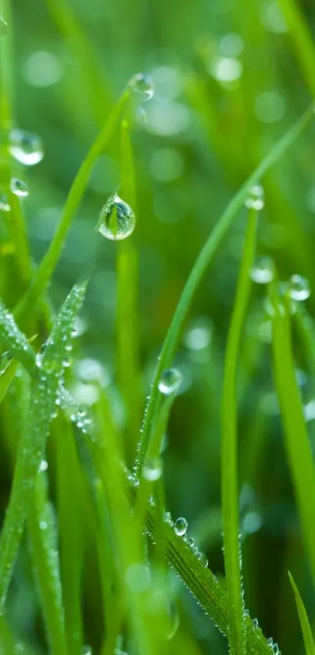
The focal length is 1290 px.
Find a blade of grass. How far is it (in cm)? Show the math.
Pixel: (69, 213)
Edges: (20, 321), (127, 90)
Size in the image = √((127 - 20)² + (321 - 90)²) = 255 px
Actual size ≈ 1.6 cm
Distance from the camera = focal length × actual size / size in the image = 1290 × 1.6 / 255 = 8.1 cm
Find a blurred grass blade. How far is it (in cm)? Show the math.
Pixel: (127, 304)
Edges: (125, 122), (130, 454)
Size in the image = √((130 - 125)² + (454 - 122)²) = 332 px
Actual size ≈ 2.3 cm
Distance from the camera = focal length × actual size / size in the image = 1290 × 2.3 / 332 = 8.9 cm
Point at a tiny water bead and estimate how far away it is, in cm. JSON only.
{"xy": [116, 219], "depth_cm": 7.7}
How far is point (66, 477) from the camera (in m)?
0.078
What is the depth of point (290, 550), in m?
0.096
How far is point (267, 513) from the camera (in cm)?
9.9
